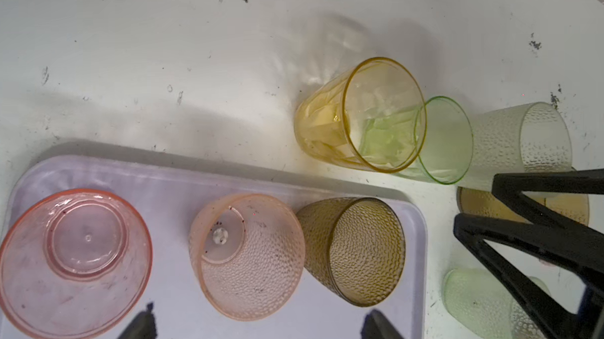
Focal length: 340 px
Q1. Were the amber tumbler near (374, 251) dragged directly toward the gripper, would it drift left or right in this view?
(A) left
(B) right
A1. A

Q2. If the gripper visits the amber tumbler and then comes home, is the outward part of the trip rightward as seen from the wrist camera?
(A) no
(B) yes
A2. B

